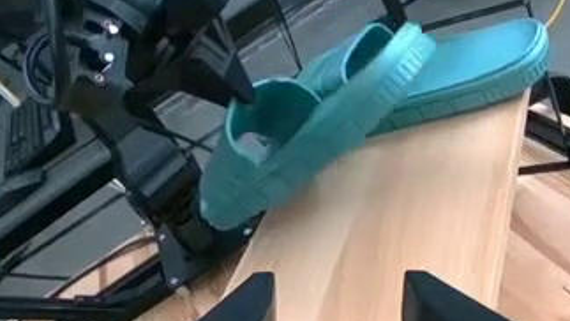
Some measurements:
Where does the teal slipper at column 272, row 143 sit laterally compared with the fingertips?
1.0 inches to the left

From the fingertips, how far forward (along the gripper axis) is the teal slipper at column 272, row 143?
around 13.8 inches

